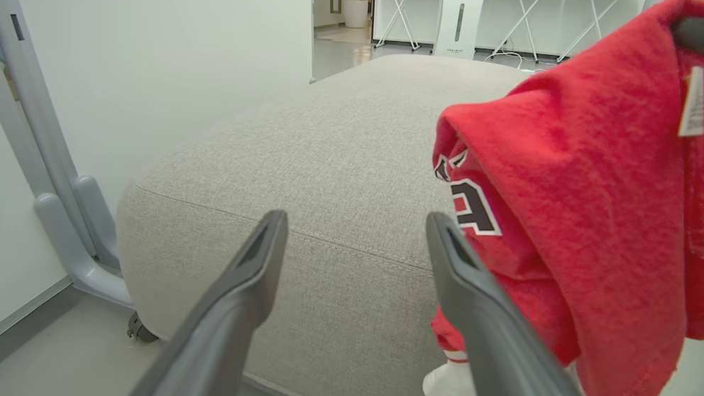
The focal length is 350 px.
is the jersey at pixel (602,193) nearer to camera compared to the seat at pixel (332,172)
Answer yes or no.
yes
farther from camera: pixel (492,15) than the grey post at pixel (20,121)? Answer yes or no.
yes
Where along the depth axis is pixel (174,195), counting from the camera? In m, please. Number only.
0.379
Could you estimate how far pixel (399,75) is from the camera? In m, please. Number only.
0.779
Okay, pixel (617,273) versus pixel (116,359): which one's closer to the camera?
pixel (617,273)
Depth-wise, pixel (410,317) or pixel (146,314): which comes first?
pixel (410,317)
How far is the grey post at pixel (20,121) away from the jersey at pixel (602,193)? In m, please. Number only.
0.691
